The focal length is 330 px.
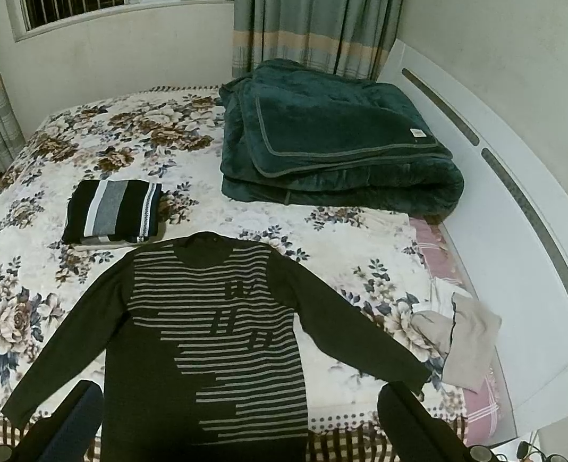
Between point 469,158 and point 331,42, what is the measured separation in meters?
1.03

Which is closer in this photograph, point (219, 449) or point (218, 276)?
point (219, 449)

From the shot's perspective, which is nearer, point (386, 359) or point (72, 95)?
point (386, 359)

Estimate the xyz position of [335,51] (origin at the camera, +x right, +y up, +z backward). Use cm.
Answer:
(31.5, 103.5, -166.9)

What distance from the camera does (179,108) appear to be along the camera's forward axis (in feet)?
4.71

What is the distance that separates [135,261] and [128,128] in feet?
2.54

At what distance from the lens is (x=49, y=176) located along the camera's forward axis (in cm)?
107.2

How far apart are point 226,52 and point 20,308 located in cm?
163.4

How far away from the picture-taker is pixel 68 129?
1304mm

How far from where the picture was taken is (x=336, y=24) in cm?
153.4

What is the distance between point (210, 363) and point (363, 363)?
1.212 ft

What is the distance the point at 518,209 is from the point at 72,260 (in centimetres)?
139.5

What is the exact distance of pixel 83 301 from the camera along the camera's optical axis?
2.375 ft

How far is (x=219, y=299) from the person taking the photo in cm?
80.5

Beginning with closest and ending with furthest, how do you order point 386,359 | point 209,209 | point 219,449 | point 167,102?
point 219,449, point 386,359, point 209,209, point 167,102

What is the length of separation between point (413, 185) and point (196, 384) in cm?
90.6

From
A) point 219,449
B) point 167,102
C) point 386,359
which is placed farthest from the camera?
point 167,102

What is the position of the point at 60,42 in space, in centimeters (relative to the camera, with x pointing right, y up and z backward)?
(-123.5, 120.4, -137.1)

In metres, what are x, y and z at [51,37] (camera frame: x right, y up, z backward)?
(-1.285, 1.245, -1.327)

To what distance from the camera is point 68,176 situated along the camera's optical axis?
107.9 cm

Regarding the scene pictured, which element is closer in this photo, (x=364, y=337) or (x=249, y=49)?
(x=364, y=337)

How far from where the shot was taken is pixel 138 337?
694 millimetres

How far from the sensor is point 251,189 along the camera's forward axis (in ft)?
3.47
